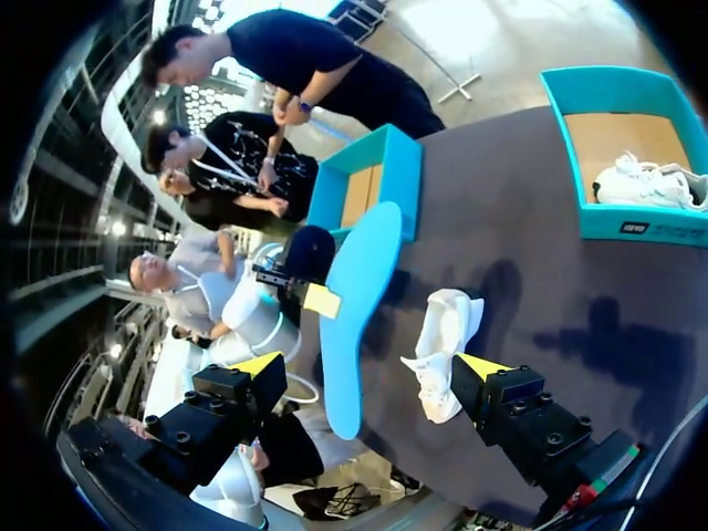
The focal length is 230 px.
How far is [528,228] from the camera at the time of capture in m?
0.378

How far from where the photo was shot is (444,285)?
1.687 feet

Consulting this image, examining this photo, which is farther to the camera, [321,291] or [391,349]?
[391,349]

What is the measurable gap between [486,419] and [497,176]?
0.517 meters

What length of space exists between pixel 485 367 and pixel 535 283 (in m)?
0.378

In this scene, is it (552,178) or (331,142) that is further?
(331,142)

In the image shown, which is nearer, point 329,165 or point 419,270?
point 419,270

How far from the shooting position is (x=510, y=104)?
1.075 m

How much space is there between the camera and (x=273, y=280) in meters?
0.270

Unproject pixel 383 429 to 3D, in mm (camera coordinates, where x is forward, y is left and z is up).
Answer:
(563, -40, -457)

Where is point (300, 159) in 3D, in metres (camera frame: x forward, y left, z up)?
(0.980, 0.328, 0.532)

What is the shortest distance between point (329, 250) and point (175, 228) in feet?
23.417

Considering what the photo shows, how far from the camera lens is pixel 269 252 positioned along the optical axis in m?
0.366

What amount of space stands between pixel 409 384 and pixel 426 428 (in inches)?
5.00

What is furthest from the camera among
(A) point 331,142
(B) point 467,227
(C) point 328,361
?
(A) point 331,142

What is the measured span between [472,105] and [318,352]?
1.914 m

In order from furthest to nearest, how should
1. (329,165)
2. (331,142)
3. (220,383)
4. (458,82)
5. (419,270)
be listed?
(331,142), (458,82), (329,165), (419,270), (220,383)

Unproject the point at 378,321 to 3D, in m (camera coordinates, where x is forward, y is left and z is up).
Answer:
(0.653, -0.026, -0.140)

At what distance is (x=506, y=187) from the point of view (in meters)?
0.420

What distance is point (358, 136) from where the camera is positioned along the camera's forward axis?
7.989 feet

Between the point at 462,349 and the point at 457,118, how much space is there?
1741 millimetres

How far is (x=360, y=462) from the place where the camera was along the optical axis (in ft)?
5.115

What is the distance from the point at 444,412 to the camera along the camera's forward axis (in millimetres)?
384
